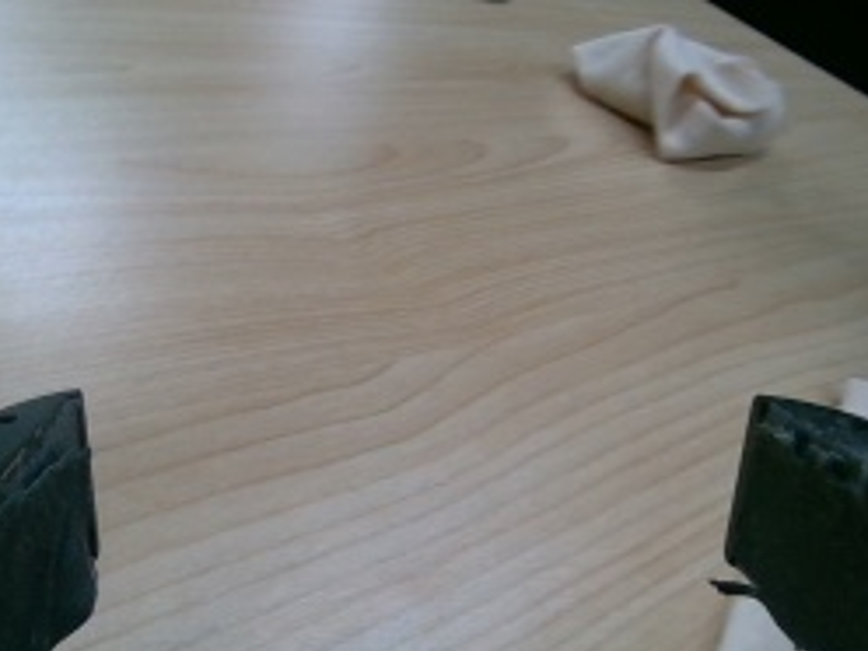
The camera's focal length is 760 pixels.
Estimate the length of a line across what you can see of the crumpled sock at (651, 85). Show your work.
Actual span ≈ 10.0 cm
Edge pixels: (571, 53), (771, 135)
Apparent span = sqrt((771 - 571)^2 + (135 - 53)^2) = 216 px
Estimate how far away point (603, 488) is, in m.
0.17
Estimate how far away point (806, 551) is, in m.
0.09
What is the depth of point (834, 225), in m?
0.34
